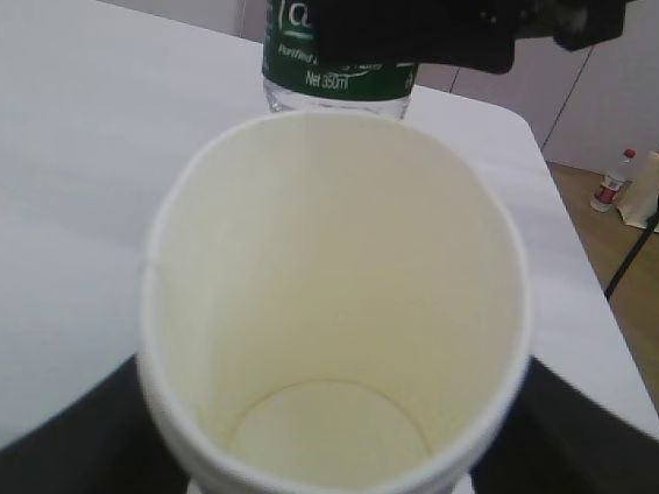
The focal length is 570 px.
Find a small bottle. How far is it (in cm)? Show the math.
Location: (614, 180)
Edges: (596, 210), (631, 149)
Span in the image = √((631 - 596)² + (210 - 149)²) = 70 px
True span ≈ 25.3 cm
Distance = focal length · true span / span in the image = 570 · 25.3 / 70 = 206.0 cm
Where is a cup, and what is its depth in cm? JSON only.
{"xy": [337, 311], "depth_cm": 13.8}
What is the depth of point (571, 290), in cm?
32.4
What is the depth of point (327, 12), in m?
0.201
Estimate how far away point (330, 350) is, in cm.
14.6
